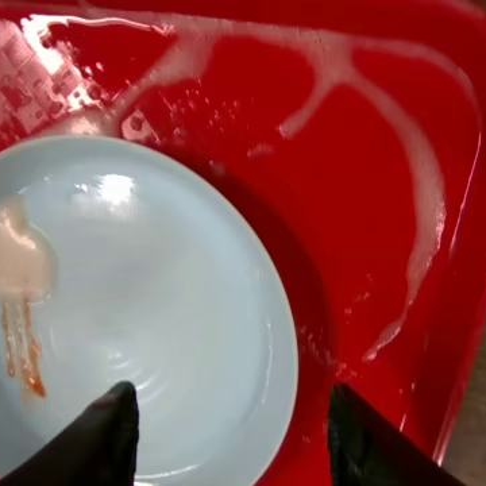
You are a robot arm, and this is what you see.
If the red tray seen at (358, 130) were slid sideways to the farther side edge of the photo, which edge would it reach, right or left? Left.
If you faced the camera, which of your ears, right or left, would be nearer to the red tray seen at (358, 130)? Left.
